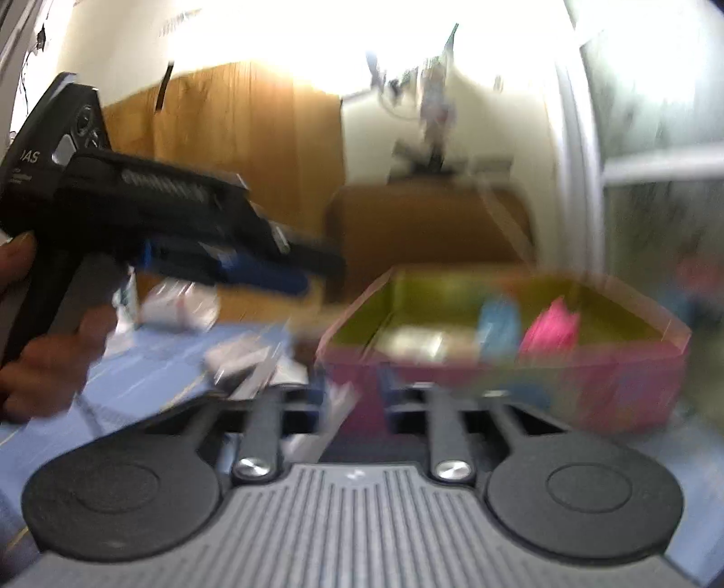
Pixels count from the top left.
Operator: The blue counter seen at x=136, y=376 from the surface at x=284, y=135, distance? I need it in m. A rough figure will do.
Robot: Estimated: 0.46 m.
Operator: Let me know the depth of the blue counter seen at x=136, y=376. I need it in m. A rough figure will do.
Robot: I'd say 0.34 m.
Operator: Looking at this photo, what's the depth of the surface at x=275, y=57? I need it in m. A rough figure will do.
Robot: About 0.52 m.
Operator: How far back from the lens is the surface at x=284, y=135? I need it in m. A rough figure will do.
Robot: 0.55 m, roughly.
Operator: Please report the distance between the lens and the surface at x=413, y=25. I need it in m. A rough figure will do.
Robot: Its depth is about 0.49 m.
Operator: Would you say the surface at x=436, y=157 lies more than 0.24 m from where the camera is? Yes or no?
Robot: yes
